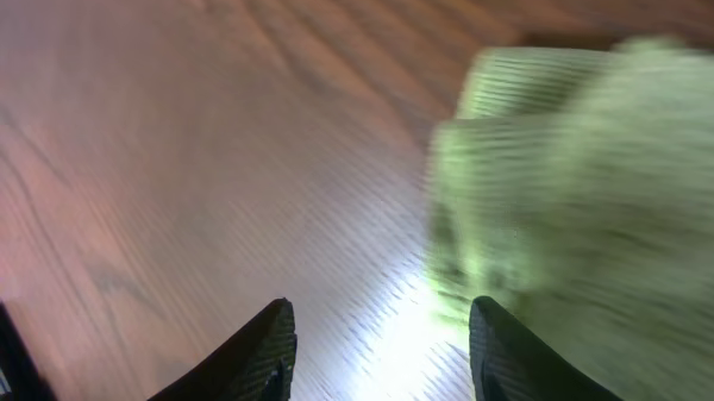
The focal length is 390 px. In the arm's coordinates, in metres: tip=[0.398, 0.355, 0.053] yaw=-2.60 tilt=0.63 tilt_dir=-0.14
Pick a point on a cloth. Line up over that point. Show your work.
Cloth: pixel (596, 151)
Where the gripper would land: (452, 271)
Offset right in the picture ≈ 0.047 m
Offset up in the picture ≈ 0.044 m
Picture right, in the arm's axes = (cos(yaw), sin(yaw)) = (cos(-2.60), sin(-2.60)) = (-0.857, -0.516)
Picture up, in the arm's axes = (-sin(yaw), cos(yaw)) = (0.516, -0.857)
Move = offset right * picture right + offset up * picture up = 0.047 * (-0.857, -0.516) + 0.044 * (0.516, -0.857) = (-0.018, -0.062) m
Goal = tip + move = (0.398, 0.355) + (-0.018, -0.062) = (0.380, 0.293) m
Distance to move = sqrt((-0.018)^2 + (-0.062)^2) = 0.065 m
Lined up before moving (within 0.02 m)? 0.065 >= 0.02, so no
